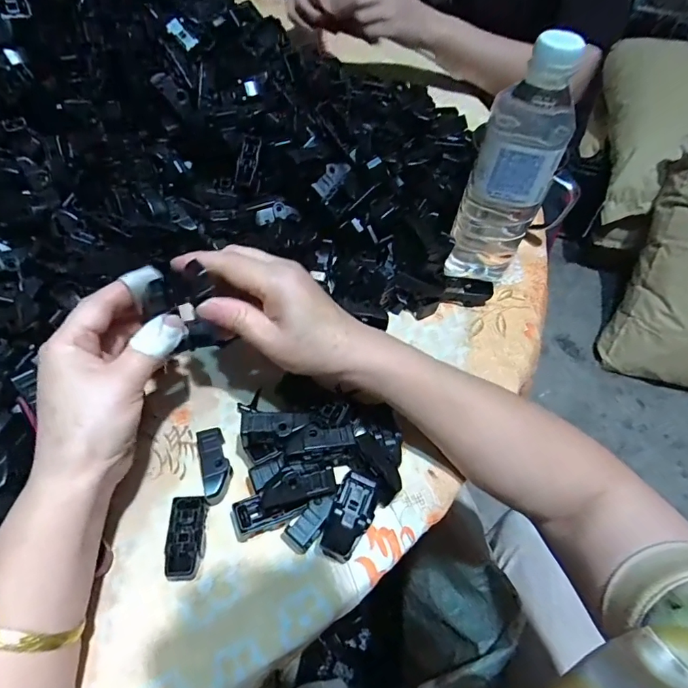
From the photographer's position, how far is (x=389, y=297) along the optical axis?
41.4 cm

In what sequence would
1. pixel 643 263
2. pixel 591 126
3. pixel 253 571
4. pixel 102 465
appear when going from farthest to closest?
pixel 591 126 > pixel 643 263 > pixel 253 571 > pixel 102 465

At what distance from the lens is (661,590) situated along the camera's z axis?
0.826 ft

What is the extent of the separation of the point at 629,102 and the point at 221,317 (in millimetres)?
1655

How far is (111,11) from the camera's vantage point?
1.284 ft

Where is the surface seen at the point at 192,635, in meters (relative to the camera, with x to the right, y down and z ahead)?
(-0.092, 0.177, 0.275)

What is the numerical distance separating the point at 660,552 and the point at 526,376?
0.17 m

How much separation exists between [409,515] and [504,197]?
0.26 meters

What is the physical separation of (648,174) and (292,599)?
155.1 centimetres

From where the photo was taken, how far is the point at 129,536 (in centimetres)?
30.6

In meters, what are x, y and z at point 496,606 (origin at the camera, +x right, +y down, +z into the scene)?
(0.178, 0.307, 0.529)

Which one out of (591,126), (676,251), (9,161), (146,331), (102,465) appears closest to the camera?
(102,465)

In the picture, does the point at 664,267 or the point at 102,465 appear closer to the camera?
the point at 102,465

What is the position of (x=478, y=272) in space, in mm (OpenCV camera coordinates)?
(137, -72, 462)

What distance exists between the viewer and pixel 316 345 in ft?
0.91

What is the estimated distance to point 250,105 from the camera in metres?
0.44

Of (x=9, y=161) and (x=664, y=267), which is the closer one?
(x=9, y=161)

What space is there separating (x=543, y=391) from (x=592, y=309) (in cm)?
35.1

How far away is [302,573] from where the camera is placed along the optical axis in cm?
29.4

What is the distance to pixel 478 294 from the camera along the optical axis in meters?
0.44

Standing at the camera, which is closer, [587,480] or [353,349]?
[353,349]

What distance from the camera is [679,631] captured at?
22.5 centimetres

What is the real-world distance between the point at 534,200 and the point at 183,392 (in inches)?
12.78
